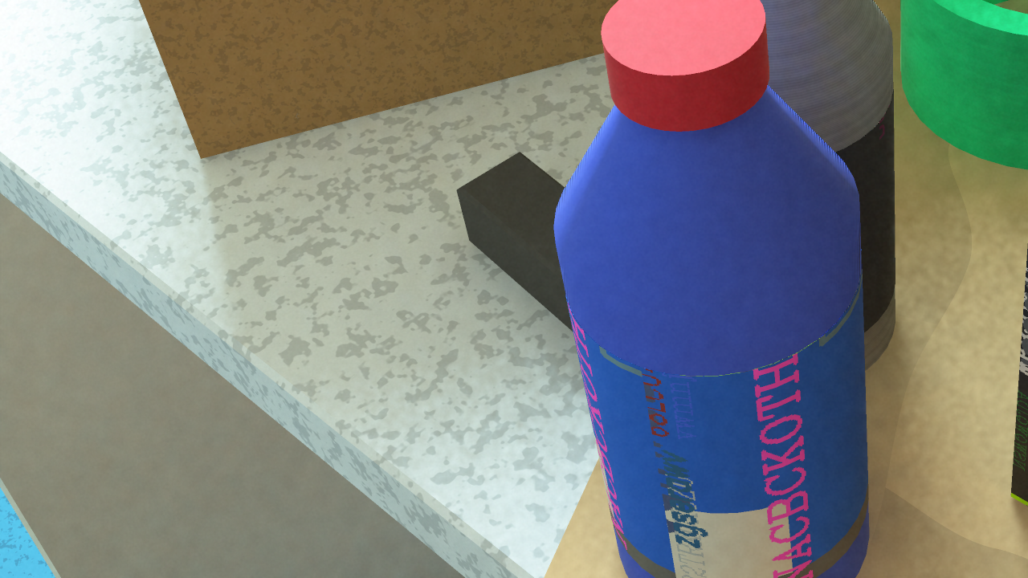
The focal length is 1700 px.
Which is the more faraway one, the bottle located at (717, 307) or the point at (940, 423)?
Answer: point at (940, 423)
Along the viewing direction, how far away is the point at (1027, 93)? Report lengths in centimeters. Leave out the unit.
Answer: 47.1
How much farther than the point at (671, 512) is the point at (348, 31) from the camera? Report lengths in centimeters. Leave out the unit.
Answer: 16.5
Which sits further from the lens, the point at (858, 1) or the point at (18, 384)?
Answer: point at (18, 384)
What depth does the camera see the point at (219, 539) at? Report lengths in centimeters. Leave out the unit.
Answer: 119.2
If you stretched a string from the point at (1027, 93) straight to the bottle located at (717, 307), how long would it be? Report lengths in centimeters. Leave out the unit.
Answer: 19.1
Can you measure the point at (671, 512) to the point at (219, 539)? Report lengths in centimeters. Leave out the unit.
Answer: 86.6
